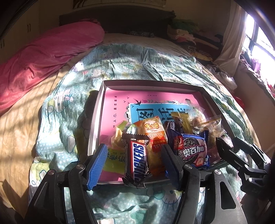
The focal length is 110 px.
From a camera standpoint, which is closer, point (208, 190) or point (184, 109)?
point (208, 190)

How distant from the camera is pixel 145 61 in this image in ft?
1.47

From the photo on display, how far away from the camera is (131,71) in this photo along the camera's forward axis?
0.36 meters

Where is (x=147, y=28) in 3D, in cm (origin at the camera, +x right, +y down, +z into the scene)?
(21.5, -152.2, 132.9)

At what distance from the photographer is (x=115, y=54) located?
0.46 metres

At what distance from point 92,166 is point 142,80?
0.785 ft

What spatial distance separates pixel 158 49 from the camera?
66.6 cm

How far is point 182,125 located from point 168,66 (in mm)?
381

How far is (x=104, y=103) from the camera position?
228mm

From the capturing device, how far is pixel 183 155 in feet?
0.41

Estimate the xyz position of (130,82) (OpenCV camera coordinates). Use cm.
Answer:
(-1.4, -9.2, 26.1)

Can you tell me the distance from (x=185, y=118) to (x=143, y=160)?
0.12 metres

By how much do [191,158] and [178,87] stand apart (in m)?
0.22

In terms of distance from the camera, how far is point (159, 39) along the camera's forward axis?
1.18 meters

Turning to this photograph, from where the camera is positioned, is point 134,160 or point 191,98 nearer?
point 134,160

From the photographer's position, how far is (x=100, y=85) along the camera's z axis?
268 millimetres

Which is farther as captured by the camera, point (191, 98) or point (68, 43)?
point (68, 43)
